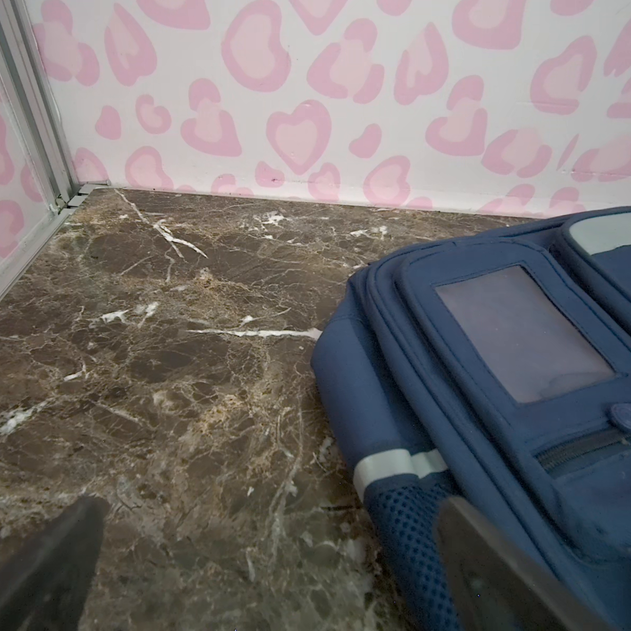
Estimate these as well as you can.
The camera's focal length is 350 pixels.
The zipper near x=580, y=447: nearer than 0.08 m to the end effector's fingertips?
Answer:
no
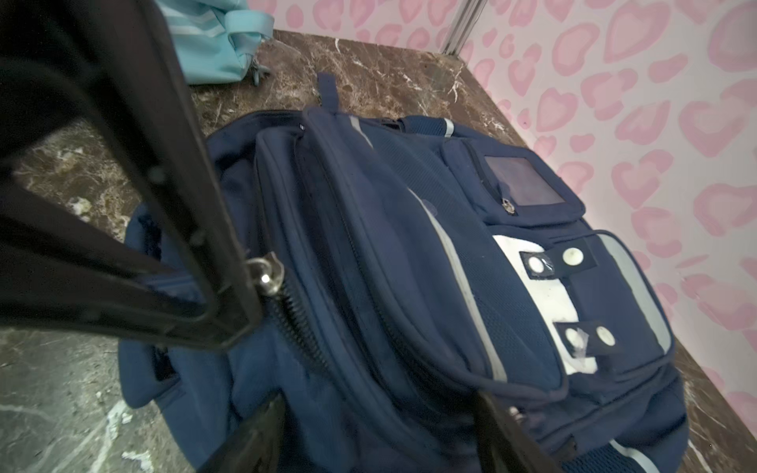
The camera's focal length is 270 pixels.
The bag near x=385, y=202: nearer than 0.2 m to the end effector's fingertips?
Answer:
yes
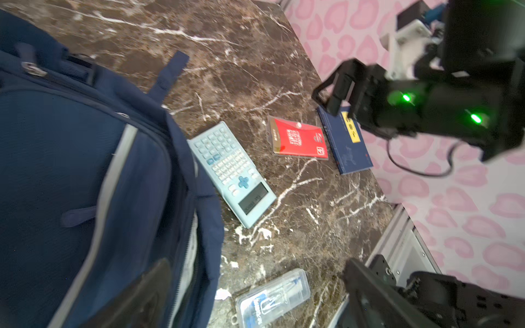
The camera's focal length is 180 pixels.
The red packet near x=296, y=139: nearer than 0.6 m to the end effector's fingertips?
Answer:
yes
